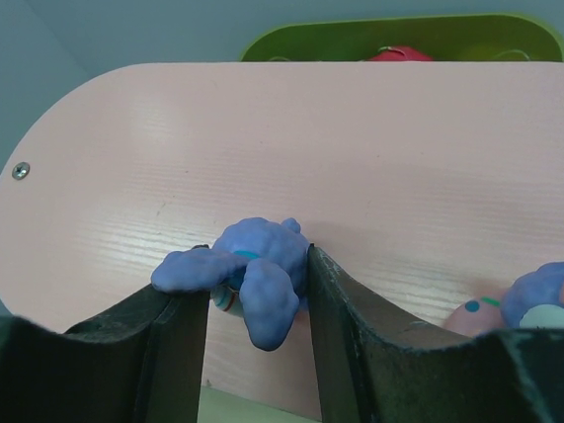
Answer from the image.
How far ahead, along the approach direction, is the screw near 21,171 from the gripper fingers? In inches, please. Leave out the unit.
3.8
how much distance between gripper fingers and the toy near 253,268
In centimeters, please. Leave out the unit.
2.4
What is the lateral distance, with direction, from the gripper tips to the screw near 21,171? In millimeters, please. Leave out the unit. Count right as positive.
-157
